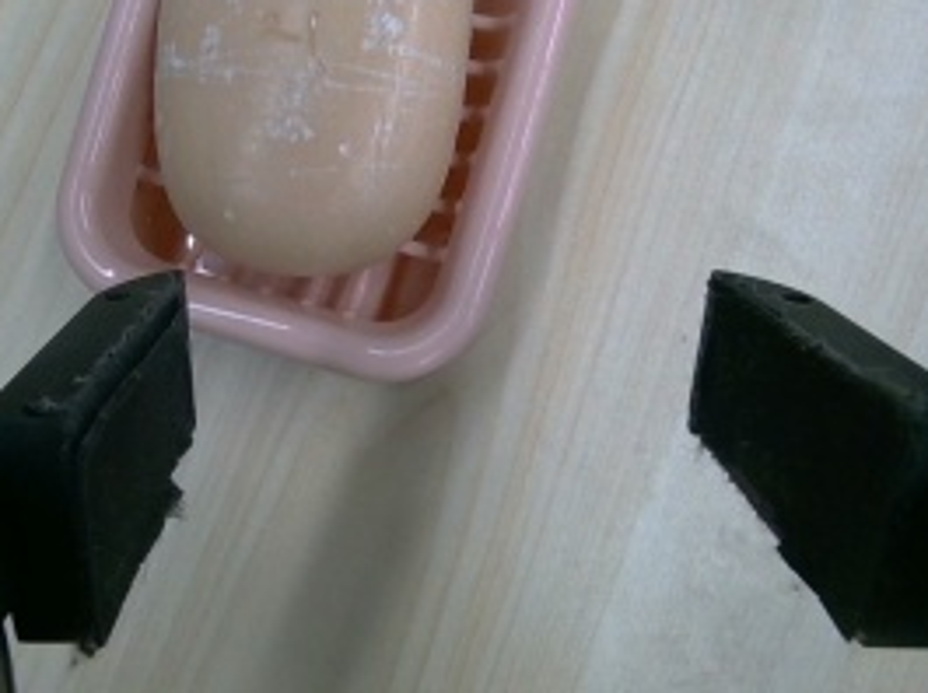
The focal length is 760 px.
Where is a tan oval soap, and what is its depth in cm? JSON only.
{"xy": [313, 19], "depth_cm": 13.0}
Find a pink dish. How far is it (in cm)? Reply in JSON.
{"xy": [379, 320], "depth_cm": 14.9}
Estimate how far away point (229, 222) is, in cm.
13.4
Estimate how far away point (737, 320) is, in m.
0.091
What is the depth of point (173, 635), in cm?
17.0
